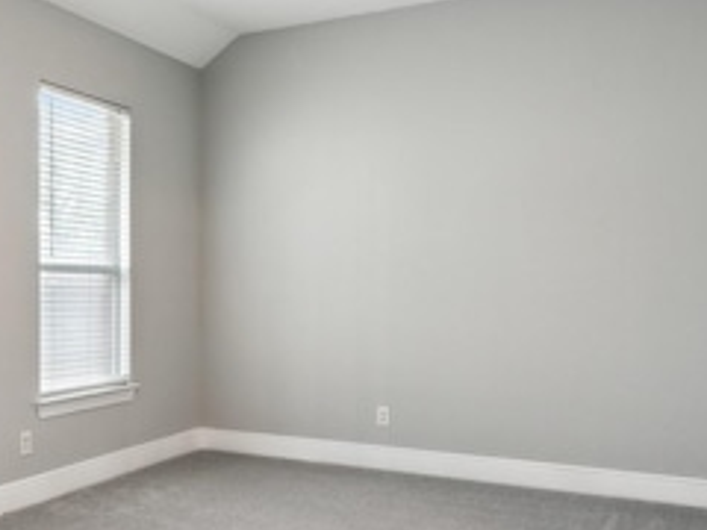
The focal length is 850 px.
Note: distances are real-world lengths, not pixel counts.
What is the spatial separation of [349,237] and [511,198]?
1030 mm

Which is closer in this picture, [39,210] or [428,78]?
[39,210]

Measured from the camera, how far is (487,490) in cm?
509

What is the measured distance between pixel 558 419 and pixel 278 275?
1.97m

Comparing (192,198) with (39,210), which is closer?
(39,210)

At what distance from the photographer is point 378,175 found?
220 inches

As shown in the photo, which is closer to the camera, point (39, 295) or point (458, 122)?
point (39, 295)

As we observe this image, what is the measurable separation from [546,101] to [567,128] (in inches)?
7.8

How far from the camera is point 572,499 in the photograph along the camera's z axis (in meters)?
4.96

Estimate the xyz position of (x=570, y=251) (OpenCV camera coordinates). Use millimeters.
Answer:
(1187, -74, 5200)

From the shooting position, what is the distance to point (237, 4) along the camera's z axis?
532 centimetres

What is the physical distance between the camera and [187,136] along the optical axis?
5822 mm

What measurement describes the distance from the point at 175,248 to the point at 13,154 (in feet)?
5.41

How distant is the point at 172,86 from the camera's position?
567 cm

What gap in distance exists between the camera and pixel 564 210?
17.1ft

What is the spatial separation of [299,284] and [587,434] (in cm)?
197

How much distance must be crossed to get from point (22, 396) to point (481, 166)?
302 centimetres

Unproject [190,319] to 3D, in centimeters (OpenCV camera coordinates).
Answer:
(-118, 39, 585)

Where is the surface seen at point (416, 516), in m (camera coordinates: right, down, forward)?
(0.29, 1.29, 4.46)

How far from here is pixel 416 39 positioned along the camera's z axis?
18.1 feet

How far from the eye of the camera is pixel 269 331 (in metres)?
5.83
